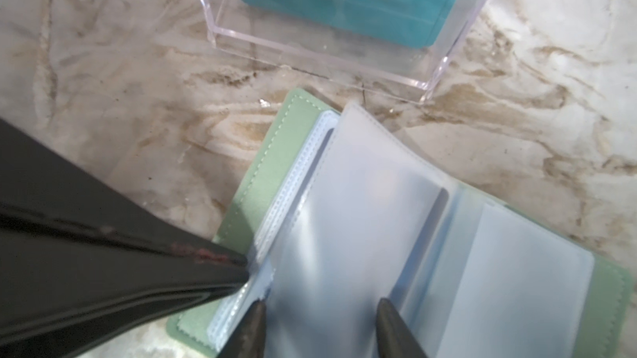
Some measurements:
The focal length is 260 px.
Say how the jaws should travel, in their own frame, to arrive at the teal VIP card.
right 3.5 cm, up 8.9 cm, forward 6.1 cm
